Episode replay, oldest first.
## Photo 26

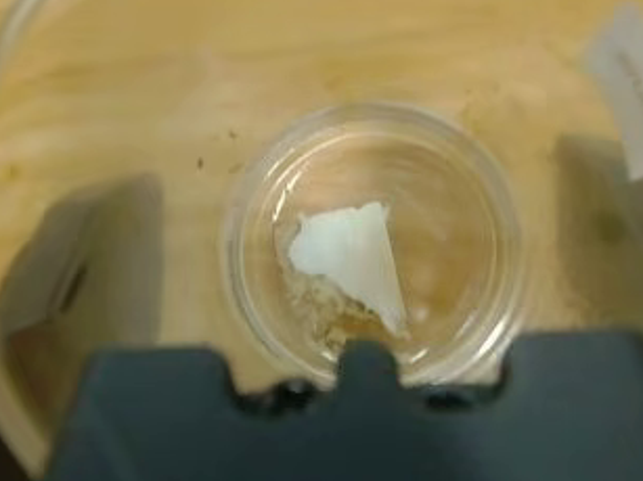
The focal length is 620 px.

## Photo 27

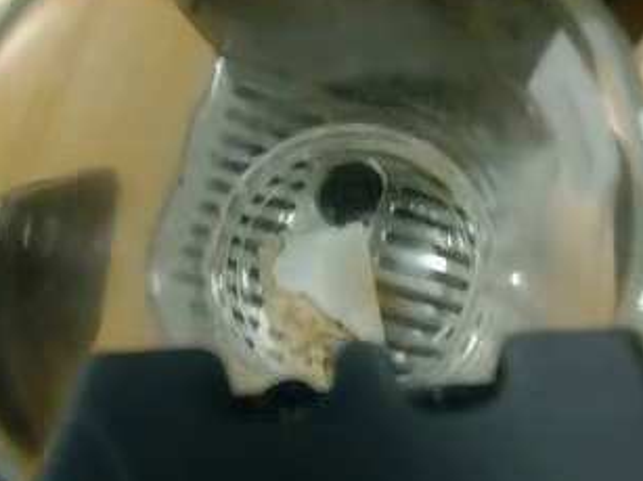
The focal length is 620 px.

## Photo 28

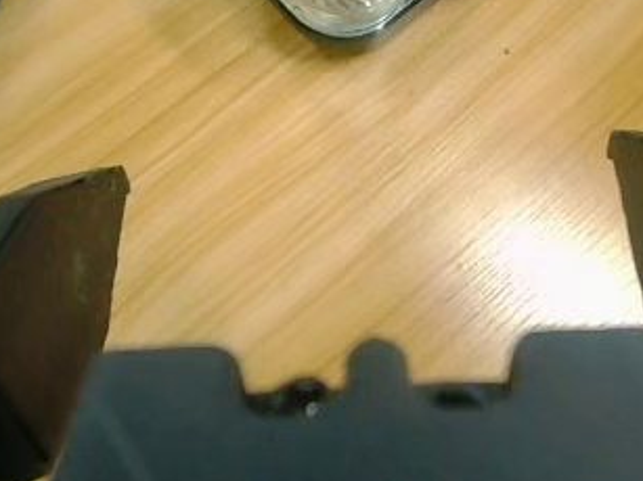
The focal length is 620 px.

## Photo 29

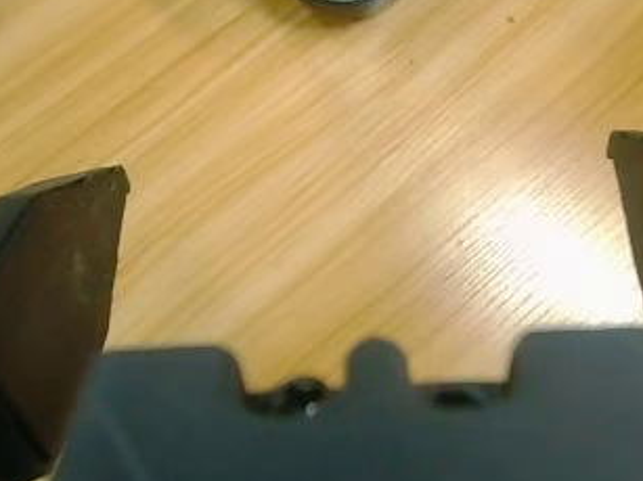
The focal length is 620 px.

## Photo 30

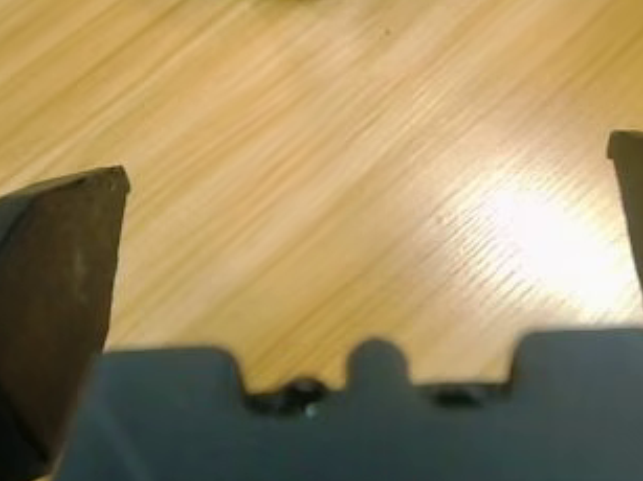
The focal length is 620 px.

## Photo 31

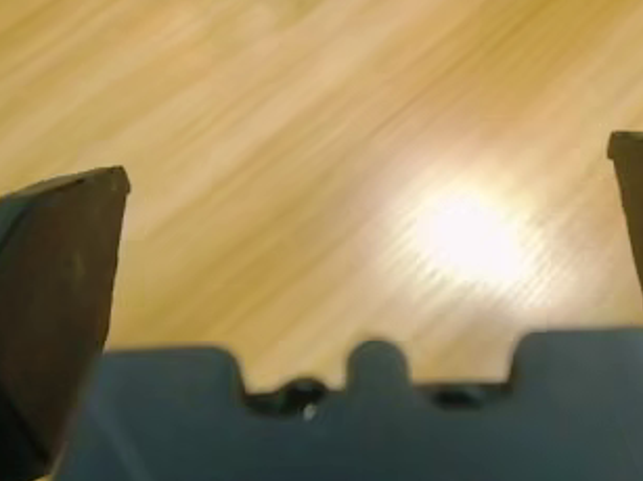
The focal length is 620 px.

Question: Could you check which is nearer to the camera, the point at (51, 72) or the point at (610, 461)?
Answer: Looks like the point at (610, 461).

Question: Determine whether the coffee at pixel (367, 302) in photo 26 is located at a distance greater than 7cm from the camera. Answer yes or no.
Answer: Yes

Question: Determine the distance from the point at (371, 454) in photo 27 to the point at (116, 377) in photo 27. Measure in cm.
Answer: My estimate is 2.5cm.

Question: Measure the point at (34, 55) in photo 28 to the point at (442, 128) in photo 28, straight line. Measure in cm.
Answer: Around 20.0cm.

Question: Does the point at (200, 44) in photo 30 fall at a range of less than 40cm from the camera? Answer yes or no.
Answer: Yes

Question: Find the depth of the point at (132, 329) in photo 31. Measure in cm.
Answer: Maybe 27.6cm.

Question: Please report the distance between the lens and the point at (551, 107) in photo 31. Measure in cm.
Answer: It's about 32.1cm away.

